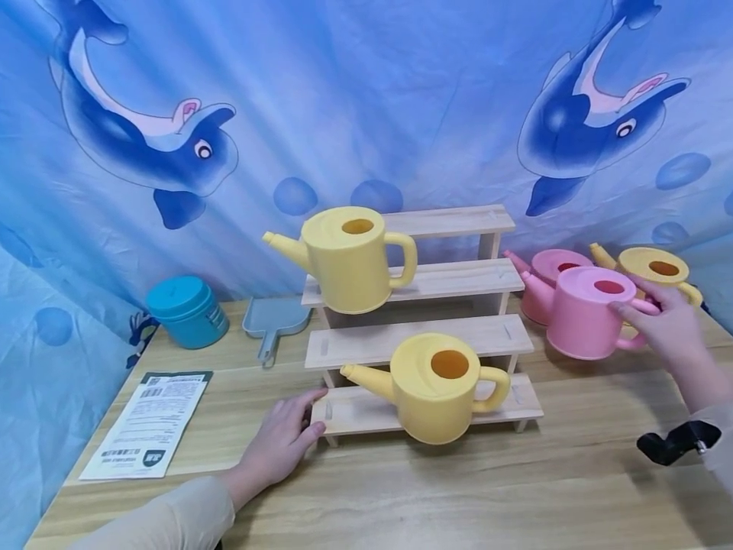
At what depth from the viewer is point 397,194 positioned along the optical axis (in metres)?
0.569

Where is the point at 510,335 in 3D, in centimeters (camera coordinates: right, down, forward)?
(19.3, 9.1, 46.2)

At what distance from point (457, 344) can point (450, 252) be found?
32.6cm

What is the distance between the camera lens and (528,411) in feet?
1.429

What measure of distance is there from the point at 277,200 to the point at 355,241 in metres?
0.244

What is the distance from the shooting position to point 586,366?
525 millimetres

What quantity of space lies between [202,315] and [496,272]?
0.492 metres

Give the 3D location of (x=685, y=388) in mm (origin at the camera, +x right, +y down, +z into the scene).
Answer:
(353, 140, 364)

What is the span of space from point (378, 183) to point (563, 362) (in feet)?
1.395

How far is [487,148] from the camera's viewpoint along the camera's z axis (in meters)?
0.499

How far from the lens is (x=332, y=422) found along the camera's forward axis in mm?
461

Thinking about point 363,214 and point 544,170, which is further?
point 544,170

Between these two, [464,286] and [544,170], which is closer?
[464,286]

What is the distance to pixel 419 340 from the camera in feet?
1.284

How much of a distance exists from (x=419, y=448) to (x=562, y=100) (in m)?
0.552

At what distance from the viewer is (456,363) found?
37.0cm

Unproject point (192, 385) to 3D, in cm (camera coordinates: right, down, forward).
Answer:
(-27.7, 19.7, 59.3)

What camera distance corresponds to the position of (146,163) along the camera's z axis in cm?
53.0

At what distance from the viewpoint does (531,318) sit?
23.89 inches

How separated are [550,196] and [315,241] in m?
0.417

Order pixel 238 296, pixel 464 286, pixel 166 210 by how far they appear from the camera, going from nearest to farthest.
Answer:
pixel 464 286 < pixel 166 210 < pixel 238 296

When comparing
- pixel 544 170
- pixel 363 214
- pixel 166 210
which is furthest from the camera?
pixel 166 210

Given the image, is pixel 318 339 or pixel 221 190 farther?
pixel 221 190
